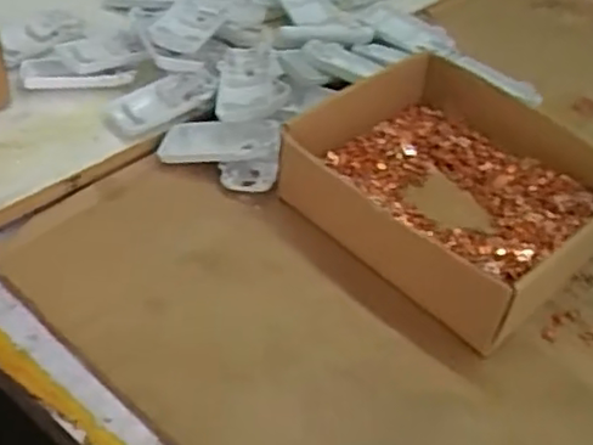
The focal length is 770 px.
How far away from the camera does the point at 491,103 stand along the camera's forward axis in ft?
2.04

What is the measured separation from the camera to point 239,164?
0.62 metres

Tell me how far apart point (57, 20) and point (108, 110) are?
136 millimetres

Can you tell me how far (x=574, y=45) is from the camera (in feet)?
2.69

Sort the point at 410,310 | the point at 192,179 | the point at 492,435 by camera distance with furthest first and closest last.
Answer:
1. the point at 192,179
2. the point at 410,310
3. the point at 492,435

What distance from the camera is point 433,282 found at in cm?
50.8

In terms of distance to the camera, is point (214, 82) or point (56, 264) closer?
point (56, 264)

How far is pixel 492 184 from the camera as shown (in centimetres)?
62.0

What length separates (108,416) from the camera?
1.552 ft

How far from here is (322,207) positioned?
561 millimetres

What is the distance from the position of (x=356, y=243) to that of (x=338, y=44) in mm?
238

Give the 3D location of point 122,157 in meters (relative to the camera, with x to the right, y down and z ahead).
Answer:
(-0.139, -0.052, 0.615)

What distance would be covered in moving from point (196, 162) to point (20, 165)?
0.13 meters

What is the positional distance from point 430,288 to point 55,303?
0.26 metres

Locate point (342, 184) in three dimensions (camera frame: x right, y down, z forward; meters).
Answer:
(0.032, -0.027, 0.536)

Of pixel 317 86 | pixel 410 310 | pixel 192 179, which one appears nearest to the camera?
pixel 410 310

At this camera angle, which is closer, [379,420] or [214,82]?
[379,420]

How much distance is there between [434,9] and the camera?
831 mm

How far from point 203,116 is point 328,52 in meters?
0.14

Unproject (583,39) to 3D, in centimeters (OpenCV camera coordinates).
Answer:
(31.1, -19.8, 82.9)

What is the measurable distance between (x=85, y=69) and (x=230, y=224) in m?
0.19

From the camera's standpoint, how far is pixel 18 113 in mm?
625

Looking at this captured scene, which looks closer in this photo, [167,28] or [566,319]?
[566,319]
